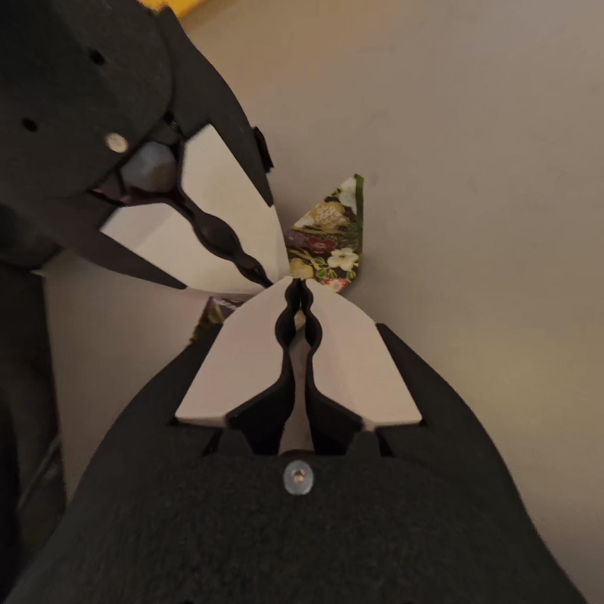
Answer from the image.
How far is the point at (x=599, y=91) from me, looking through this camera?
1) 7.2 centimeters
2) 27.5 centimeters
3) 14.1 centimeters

3

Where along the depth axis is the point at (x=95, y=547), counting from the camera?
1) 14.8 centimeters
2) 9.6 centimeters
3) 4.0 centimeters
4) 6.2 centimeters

3

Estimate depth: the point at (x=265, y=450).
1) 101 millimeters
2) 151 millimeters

2

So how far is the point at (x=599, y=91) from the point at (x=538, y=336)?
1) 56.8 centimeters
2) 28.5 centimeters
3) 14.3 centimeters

3

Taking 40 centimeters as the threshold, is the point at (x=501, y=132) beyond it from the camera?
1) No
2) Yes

1

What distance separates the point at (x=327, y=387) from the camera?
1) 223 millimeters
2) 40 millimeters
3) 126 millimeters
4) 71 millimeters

4

